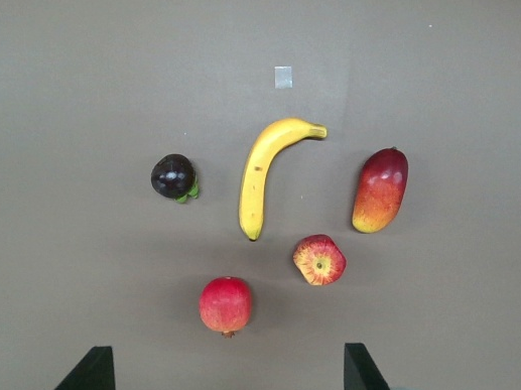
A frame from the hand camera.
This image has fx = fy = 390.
**how far left or right do the fingers have to go to be in line with the banana at pixel (258, 176)
I need it in mm. Number only. Count right as positive.**
+13

**Along the approach vector, what's the offset from the TCP to the banana at pixel (258, 176), in mm? Number only.**
384

**In the wrist camera's image, what's the vertical gap between the banana at pixel (258, 176) and the gripper's pointing direction, in mm? Number only. Use signs: + is up.**
+69

